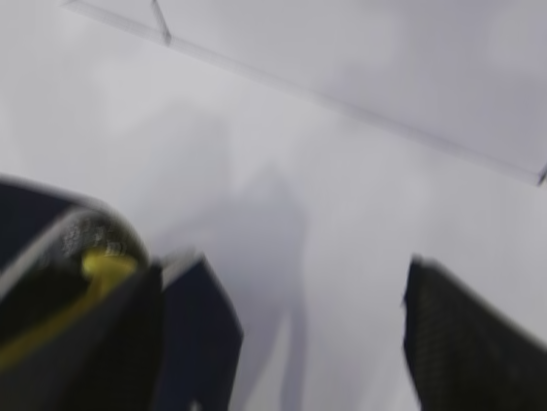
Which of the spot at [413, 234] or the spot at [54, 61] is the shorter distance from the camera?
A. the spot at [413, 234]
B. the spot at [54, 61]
A.
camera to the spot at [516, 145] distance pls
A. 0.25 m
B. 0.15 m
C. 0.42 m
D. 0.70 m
C.
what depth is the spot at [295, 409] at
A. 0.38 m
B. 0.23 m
A.
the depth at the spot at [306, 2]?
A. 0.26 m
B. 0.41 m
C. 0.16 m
B.
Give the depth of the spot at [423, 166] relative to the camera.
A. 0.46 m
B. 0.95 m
A.
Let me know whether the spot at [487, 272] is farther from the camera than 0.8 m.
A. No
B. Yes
A.
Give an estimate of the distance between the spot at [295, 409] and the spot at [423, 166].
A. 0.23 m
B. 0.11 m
A.
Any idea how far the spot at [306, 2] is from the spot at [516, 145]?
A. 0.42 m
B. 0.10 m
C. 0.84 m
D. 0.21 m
D.
